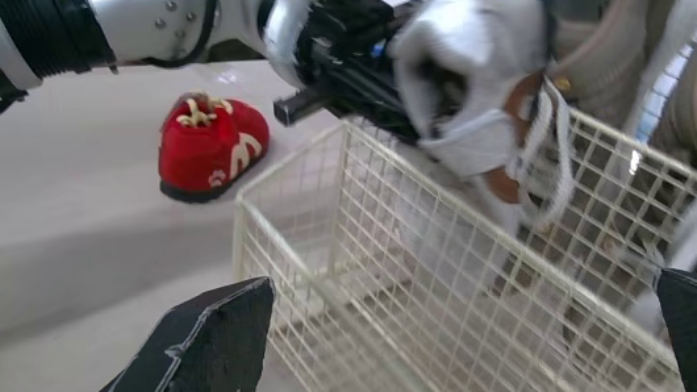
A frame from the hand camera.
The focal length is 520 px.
Tell me how wide the red shoe at (215, 140) is. Tell me briefly.
Answer: The red shoe at (215, 140): about 3.2 inches.
Depth of the red shoe at (215, 140) from the viewer? Tell me briefly.
Answer: It's 16.2 inches away.
